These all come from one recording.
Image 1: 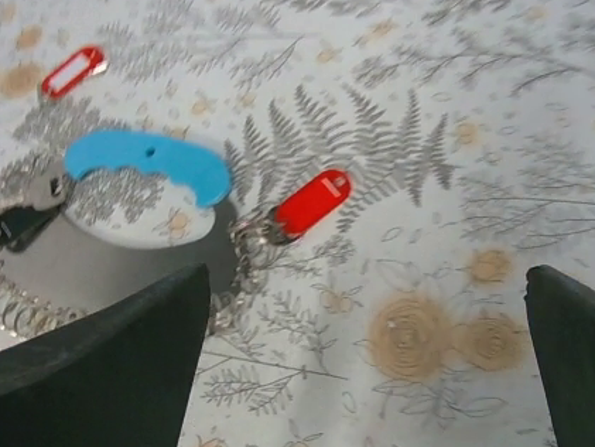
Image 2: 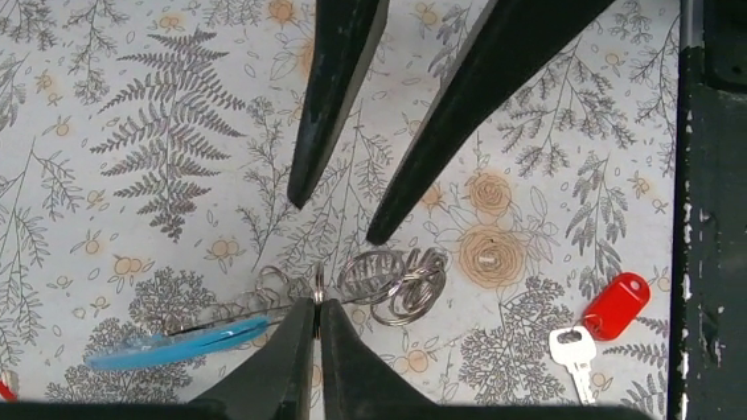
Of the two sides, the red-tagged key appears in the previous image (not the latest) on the left.
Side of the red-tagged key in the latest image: right.
